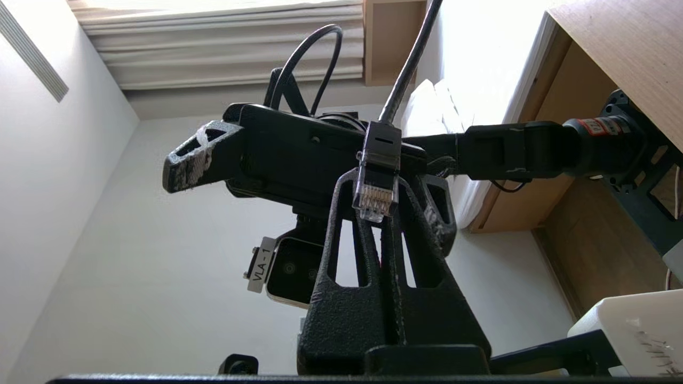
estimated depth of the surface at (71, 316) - 166 centimeters
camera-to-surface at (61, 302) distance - 171 centimeters
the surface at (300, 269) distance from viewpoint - 24 centimeters
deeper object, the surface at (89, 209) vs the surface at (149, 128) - the surface at (149, 128)
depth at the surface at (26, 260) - 166 centimeters
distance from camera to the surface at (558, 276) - 164 centimeters
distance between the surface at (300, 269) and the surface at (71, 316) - 199 centimeters
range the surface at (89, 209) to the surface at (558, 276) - 260 centimeters
